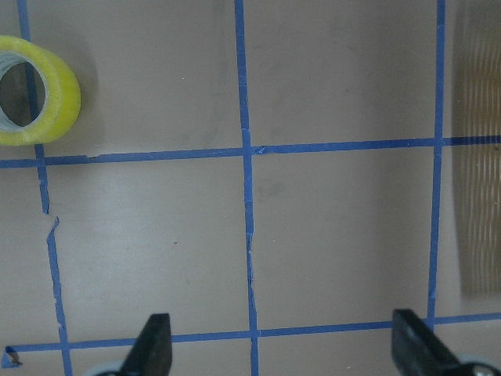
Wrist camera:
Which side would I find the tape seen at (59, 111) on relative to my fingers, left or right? Left
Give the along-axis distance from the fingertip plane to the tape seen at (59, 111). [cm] 23.0 cm
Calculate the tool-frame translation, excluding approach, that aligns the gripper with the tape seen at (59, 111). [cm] 21.2 cm left, 11.2 cm up
